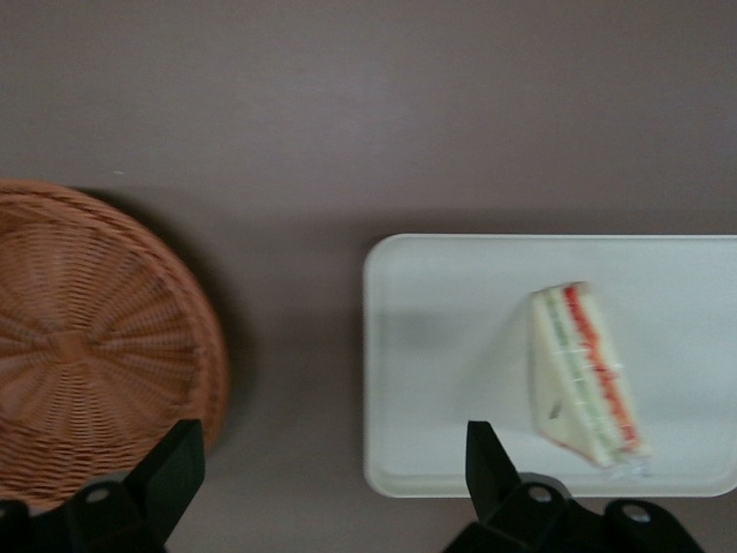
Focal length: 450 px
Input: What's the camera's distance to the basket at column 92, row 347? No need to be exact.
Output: 16 in
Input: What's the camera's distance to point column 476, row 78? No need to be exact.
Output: 14 in
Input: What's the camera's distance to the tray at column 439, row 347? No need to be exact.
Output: 16 in
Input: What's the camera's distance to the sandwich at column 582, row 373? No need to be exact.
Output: 14 in
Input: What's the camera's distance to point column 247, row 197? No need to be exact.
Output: 15 in
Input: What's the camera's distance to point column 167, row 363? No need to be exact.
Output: 16 in
